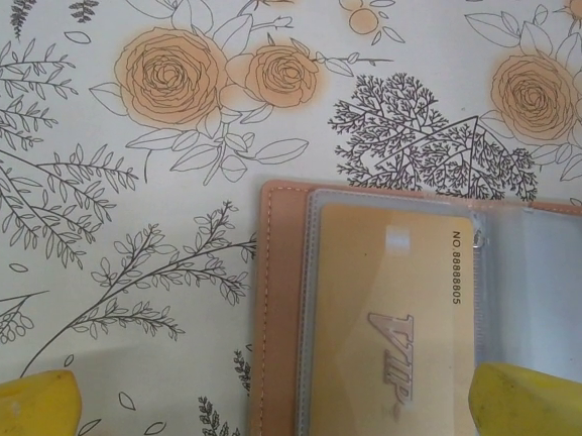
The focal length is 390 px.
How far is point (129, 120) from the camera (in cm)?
13.8
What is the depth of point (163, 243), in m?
0.132
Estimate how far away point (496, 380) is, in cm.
8.3
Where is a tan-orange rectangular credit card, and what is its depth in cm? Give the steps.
Location: (394, 347)
Opposite edges: (314, 341), (473, 348)
Apparent span = √((473 - 314)² + (348 - 341)²) = 159 px
Real span ≈ 5.3 cm
Distance = focal length × real span / apparent span = 390 × 5.3 / 159 = 13.0 cm
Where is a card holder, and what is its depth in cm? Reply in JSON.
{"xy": [529, 287], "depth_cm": 14.6}
